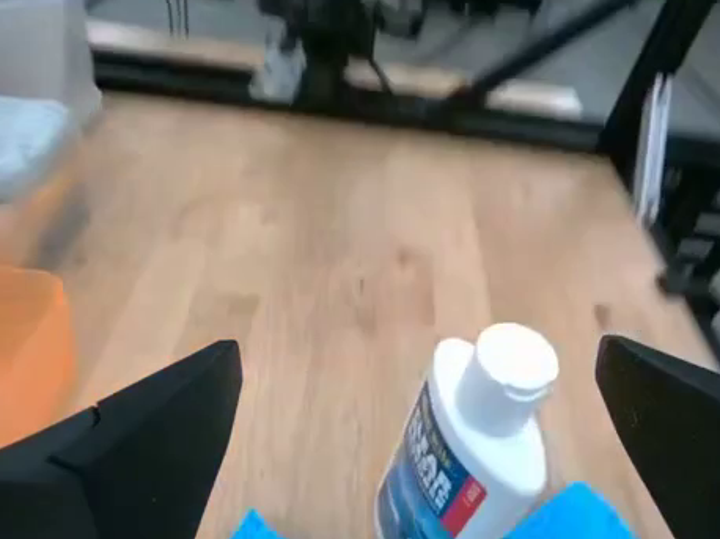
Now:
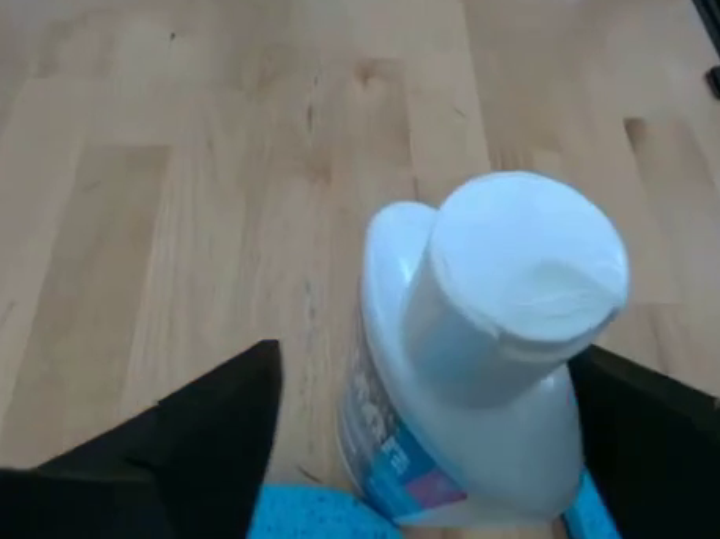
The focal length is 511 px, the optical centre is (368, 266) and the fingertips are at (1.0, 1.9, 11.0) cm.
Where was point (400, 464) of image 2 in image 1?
[441, 496]
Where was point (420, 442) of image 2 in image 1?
[463, 462]
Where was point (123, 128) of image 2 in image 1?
[226, 281]
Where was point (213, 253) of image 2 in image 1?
[286, 378]
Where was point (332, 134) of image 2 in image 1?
[377, 299]
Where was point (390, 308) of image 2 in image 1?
[445, 390]
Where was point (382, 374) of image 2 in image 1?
[442, 426]
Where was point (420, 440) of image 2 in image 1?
[463, 461]
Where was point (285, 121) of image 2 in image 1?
[343, 287]
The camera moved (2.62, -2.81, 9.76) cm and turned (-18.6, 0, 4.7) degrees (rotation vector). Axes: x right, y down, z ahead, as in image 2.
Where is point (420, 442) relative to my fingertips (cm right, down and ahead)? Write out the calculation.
In image 1: (463, 462)
Lens distortion: small
Without the rotation = (463, 462) rotated by (18.6, 0, -4.7) degrees = (465, 280)
Parallax in y = 280 - 442 = -162 px
Pixels from centre = 280 - 266 = 14 px
Depth = (focal length × move down - pixels from centre × move ahead) / parallax = (511 × (-2.81) - 14 × 9.76) / (-162) = (-1435.91 - 136.64) / (-162) = -1572.55 / (-162) = 9.7 cm
Right of the camera = (x - centre x) × depth / focal length = (420 - 368) × 9.7 / 511 = 1.0 cm
Down from the camera = (y - centre y) × depth / focal length = (442 - 266) × 9.7 / 511 = 3.3 cm
Offset = (right, down, depth) - fingertips = (1.0, 3.3, 9.7) - (1.0, 1.9, 11.0) = (0.0, 1.4, -1.3) cm
Would the fingertips close on that exact spot? yes
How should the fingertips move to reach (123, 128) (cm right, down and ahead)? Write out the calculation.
In image 1: (226, 281)
Lens distortion: small
Without the rotation = (226, 281) rotated by (18.6, 0, -4.7) degrees = (215, 123)
Parallax in x = 215 - 123 = 92 px
Pixels from centre = 215 - 368 = -153 px
Depth = (focal length × move right - pixels from centre × move ahead) / parallax = (511 × 2.62 - (-153) × 9.76) / 92 = (1338.82 - (-1493.28)) / 92 = 2832.1 / 92 = 30.8 cm
Right of the camera ≈ -14.9 cm
Down from the camera ≈ -8.4 cm
Offset = (right, down, depth) - fingertips = (-14.9, -8.4, 30.8) - (1.0, 1.9, 11.0) = (-15.9, -10.3, 19.8) cm
Would the fingertips close on that exact spot? no
